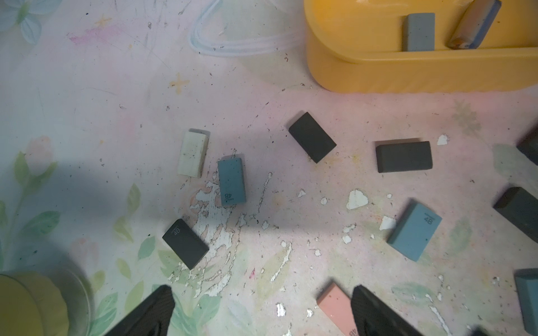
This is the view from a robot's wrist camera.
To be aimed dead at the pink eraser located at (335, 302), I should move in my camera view down.
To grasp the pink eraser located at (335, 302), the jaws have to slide right.
